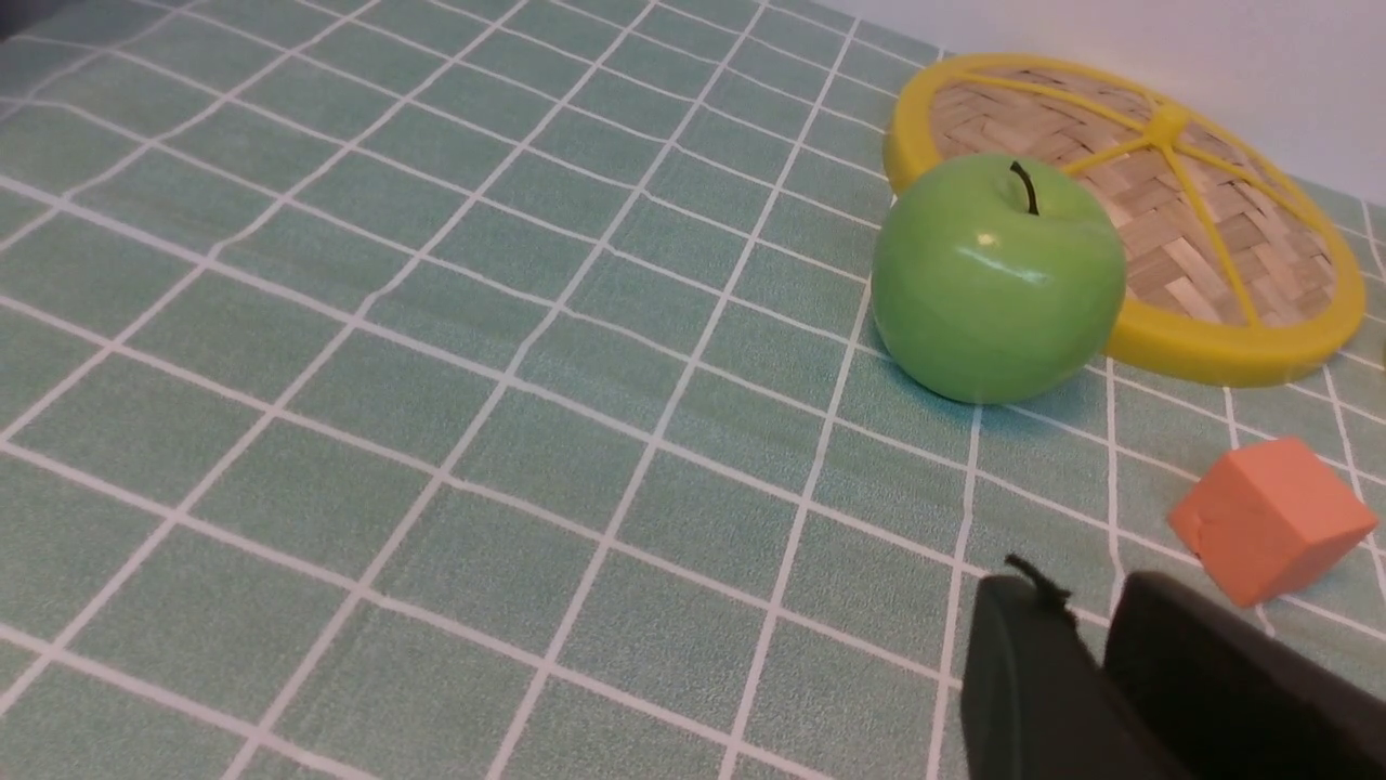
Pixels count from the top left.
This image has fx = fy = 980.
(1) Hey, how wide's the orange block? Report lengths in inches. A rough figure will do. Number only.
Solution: 2
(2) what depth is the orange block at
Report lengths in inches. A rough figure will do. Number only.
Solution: 11
